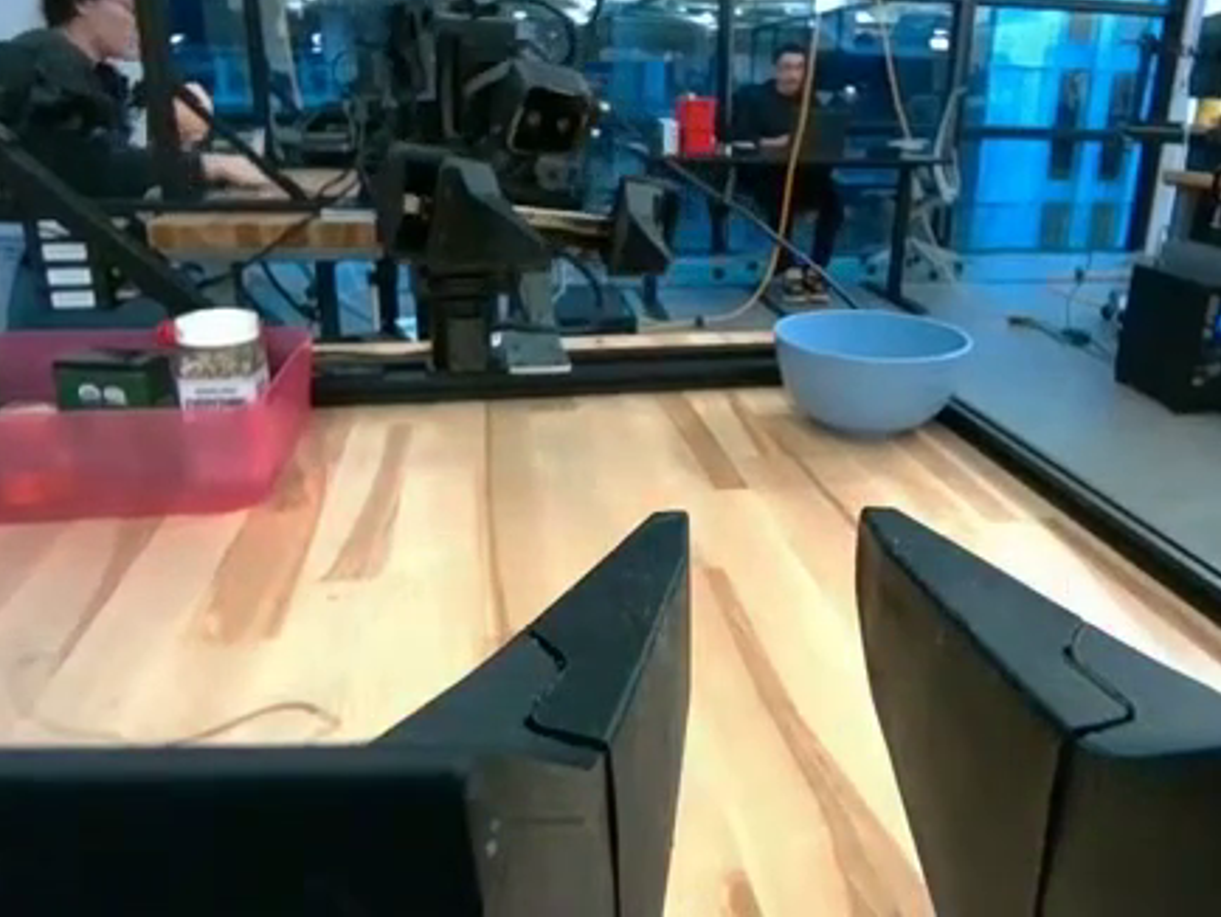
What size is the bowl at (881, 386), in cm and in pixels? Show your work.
True span ≈ 12.6 cm
Edges: (783, 374), (957, 374)
Span in pixels = 957 − 783 = 174 px
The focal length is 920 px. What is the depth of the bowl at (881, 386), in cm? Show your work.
Distance = focal length × true span / span in pixels = 920 × 12.6 / 174 = 66.6 cm
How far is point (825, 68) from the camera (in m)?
4.64
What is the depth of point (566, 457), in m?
0.64
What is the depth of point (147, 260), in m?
0.66
